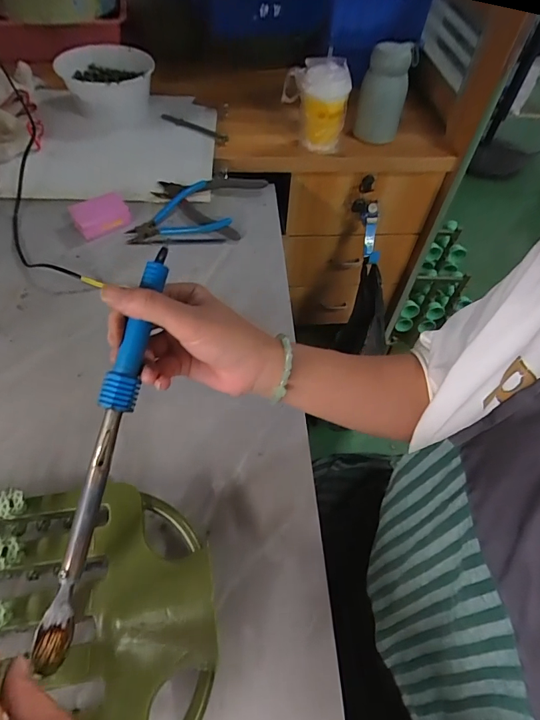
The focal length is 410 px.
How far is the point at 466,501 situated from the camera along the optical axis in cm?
25.9

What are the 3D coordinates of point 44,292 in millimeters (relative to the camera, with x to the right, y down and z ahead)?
(-299, -90, 550)

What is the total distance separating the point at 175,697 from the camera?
0.307 meters

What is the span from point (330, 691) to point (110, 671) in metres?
0.173

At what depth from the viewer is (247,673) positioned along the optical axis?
1.067 feet

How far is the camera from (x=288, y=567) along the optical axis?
0.365 meters

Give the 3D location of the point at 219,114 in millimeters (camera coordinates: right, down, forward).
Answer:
(-99, -487, 821)

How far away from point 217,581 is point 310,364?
20.1cm

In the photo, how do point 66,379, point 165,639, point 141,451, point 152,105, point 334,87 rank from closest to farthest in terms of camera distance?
point 165,639 < point 141,451 < point 66,379 < point 334,87 < point 152,105

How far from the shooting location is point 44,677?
269 mm

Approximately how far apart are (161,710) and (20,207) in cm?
68.8

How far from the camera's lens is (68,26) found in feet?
3.061

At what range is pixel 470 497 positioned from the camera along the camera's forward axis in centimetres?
25.6

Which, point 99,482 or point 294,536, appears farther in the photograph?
point 294,536

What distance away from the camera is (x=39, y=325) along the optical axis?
0.519 meters

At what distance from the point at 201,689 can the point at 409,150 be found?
2.755ft

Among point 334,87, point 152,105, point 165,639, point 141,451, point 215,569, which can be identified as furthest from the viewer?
point 152,105

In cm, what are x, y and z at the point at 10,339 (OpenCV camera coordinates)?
(-31.3, -2.5, 50.1)

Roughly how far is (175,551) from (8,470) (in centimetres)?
19.2

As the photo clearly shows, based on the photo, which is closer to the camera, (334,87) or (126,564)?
(126,564)

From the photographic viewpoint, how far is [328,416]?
1.251 feet

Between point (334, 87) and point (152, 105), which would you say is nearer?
point (334, 87)

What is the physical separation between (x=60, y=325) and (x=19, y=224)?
226mm
